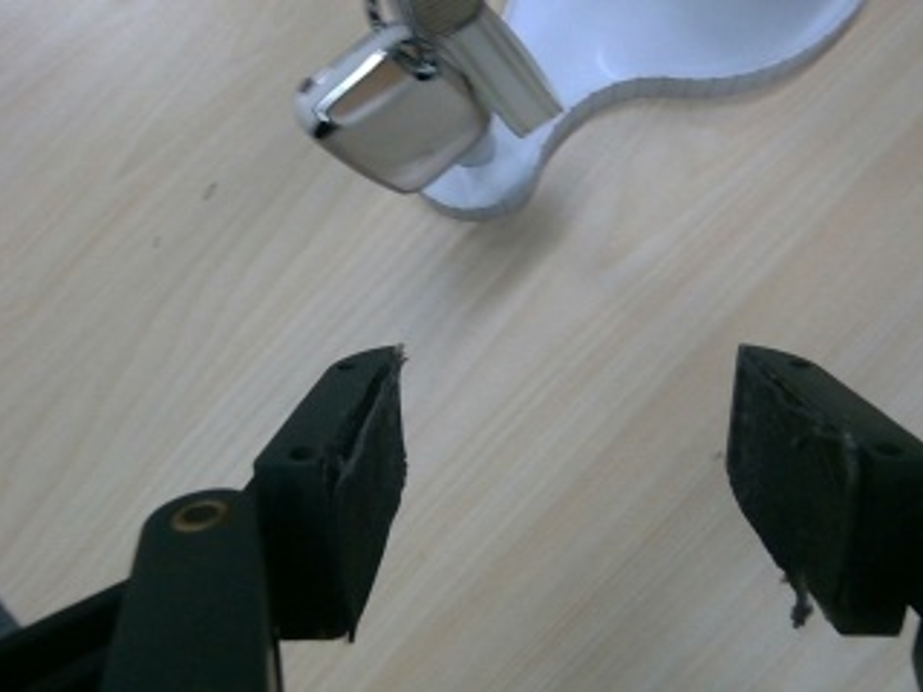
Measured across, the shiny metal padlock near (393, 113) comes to 1.7 in.
